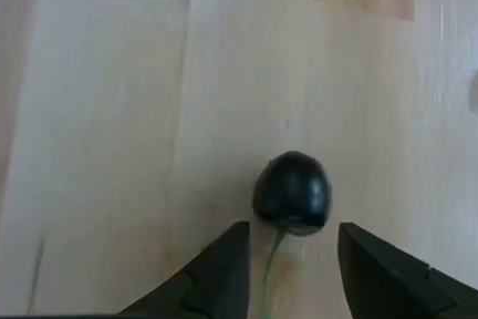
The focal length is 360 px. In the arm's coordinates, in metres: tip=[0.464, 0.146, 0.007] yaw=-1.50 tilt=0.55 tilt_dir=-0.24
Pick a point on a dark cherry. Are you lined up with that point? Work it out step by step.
Dark cherry: pixel (293, 191)
Where the gripper would land: (303, 237)
Offset right in the picture ≈ -0.005 m
Offset up in the picture ≈ 0.012 m
Picture right, in the arm's axes = (cos(yaw), sin(yaw)) = (cos(-1.50), sin(-1.50)) = (0.071, -0.997)
Picture up, in the arm's axes = (-sin(yaw), cos(yaw)) = (0.997, 0.071)
Move = offset right × picture right + offset up × picture up = -0.005 × (0.071, -0.997) + 0.012 × (0.997, 0.071) = (0.012, 0.006) m
Goal = tip + move = (0.464, 0.146) + (0.012, 0.006) = (0.476, 0.152) m
Distance to move = √(0.012² + 0.006²) = 0.013 m
Lined up (within 0.02 m)? 0.013 < 0.02, so yes
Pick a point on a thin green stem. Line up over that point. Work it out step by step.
Thin green stem: pixel (267, 280)
Where the gripper would land: (303, 237)
Offset right in the picture ≈ -0.009 m
Offset up in the picture ≈ -0.014 m
Picture right, in the arm's axes = (cos(yaw), sin(yaw)) = (cos(-1.50), sin(-1.50)) = (0.071, -0.997)
Picture up, in the arm's axes = (-sin(yaw), cos(yaw)) = (0.997, 0.071)
Move = offset right × picture right + offset up × picture up = -0.009 × (0.071, -0.997) + (-0.014) × (0.997, 0.071) = (-0.015, 0.008) m
Goal = tip + move = (0.464, 0.146) + (-0.015, 0.008) = (0.449, 0.154) m
Distance to move = √((-0.015)² + 0.008²) = 0.017 m
Lined up before moving (within 0.02 m)? 0.017 < 0.02, so yes
